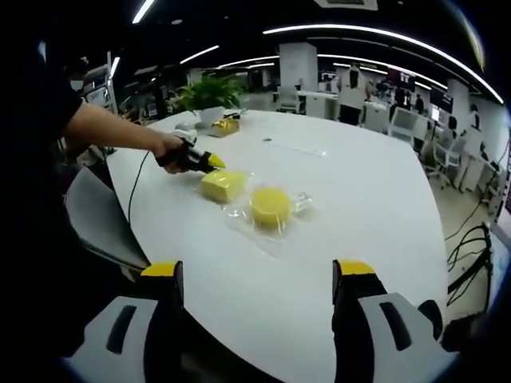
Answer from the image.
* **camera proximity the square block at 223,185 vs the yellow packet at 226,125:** The square block
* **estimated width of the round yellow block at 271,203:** 8.3 cm
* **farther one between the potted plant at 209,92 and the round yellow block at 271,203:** The potted plant
